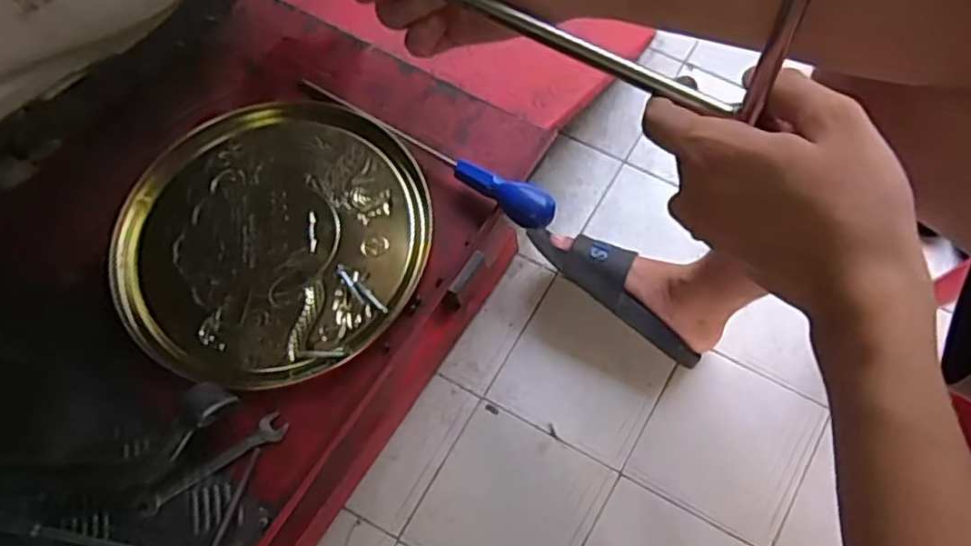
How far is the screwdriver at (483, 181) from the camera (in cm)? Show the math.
Opposite edges: (301, 86), (555, 215)
Actual span across the line of sight ≈ 24.6 cm
Span in pixels = √((555 - 301)² + (215 - 86)²) = 285 px
Focal length ≈ 670 px
Distance from the camera = focal length · actual span / span in pixels = 670 · 24.6 / 285 = 57.8 cm
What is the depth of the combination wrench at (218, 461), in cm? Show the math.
Opposite edges: (140, 508), (282, 422)
Actual span across the line of sight ≈ 12.7 cm
Span in pixels = √((282 - 140)² + (508 - 422)²) = 166 px
Distance from the camera = focal length · actual span / span in pixels = 670 · 12.7 / 166 = 51.3 cm
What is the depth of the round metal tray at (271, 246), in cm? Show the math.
Opposite edges: (109, 244), (432, 244)
Actual span across the line of sight ≈ 27.5 cm
Span in pixels = 432 - 109 = 323 px
Distance from the camera = focal length · actual span / span in pixels = 670 · 27.5 / 323 = 57.0 cm
